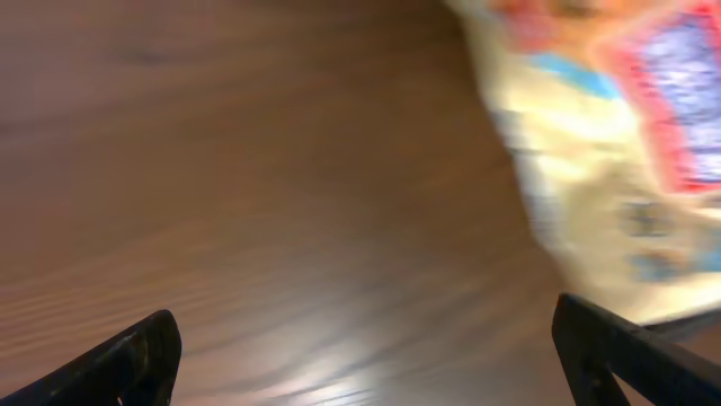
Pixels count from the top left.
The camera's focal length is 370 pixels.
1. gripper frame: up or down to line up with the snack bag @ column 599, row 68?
up
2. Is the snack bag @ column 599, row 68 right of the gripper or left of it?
right
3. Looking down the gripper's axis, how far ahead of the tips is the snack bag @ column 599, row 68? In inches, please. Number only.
6.0
